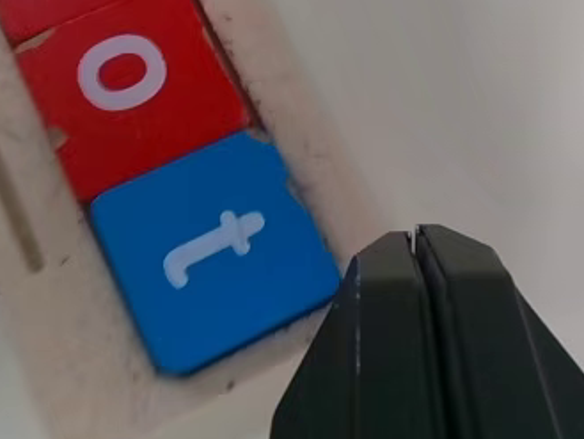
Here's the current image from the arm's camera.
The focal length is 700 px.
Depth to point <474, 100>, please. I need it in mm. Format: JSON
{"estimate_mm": 151}

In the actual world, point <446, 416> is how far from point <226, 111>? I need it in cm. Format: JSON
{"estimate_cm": 6.8}

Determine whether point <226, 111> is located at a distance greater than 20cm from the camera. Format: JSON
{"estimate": false}

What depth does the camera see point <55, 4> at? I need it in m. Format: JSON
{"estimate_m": 0.123}

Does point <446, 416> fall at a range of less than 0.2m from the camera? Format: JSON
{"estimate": true}

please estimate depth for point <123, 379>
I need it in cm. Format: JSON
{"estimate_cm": 10.8}

